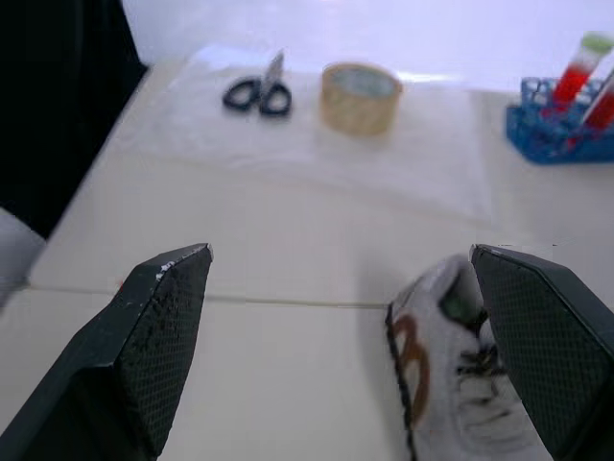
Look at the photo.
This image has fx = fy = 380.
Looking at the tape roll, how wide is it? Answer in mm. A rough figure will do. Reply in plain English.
Best guess: 86 mm.
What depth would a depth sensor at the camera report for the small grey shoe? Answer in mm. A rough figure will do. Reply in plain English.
It's 201 mm away.
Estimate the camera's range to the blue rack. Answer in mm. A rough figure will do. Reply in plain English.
Around 419 mm.
